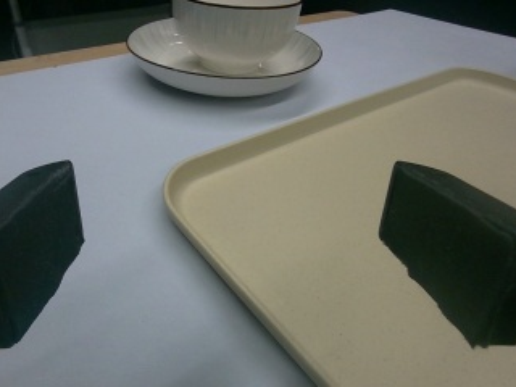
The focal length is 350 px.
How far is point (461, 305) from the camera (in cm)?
6.9
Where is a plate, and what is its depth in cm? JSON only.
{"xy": [303, 52], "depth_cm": 34.5}
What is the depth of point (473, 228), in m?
0.066
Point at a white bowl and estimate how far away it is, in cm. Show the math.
Pixel: (236, 31)
Opposite edges: (184, 37), (291, 37)
Apparent size = 291 − 184 = 107 px
True size ≈ 9.2 cm
Distance = focal length × true size / apparent size = 350 × 9.2 / 107 = 30.1 cm
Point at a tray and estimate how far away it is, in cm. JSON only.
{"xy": [274, 199], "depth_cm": 20.1}
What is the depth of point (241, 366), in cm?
12.7
